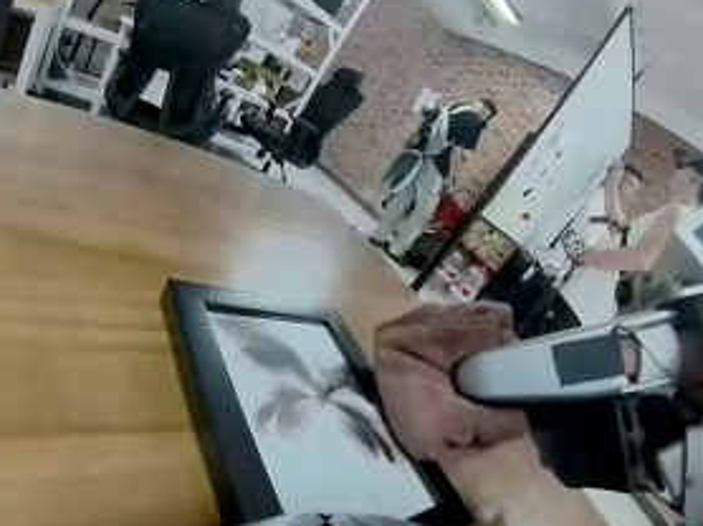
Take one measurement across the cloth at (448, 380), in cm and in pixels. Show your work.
True span ~ 7.9 cm
Edges: (437, 300), (458, 453)
Apparent span = sqrt((458 - 437)**2 + (453 - 300)**2) = 154 px
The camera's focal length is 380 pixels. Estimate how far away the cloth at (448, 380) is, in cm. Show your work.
Depth = focal length * true span / apparent span = 380 * 7.9 / 154 = 19.5 cm
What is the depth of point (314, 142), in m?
2.546
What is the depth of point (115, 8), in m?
2.279
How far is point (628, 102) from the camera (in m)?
1.226
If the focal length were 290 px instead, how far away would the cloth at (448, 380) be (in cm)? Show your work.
Depth = focal length * true span / apparent span = 290 * 7.9 / 154 = 14.9 cm
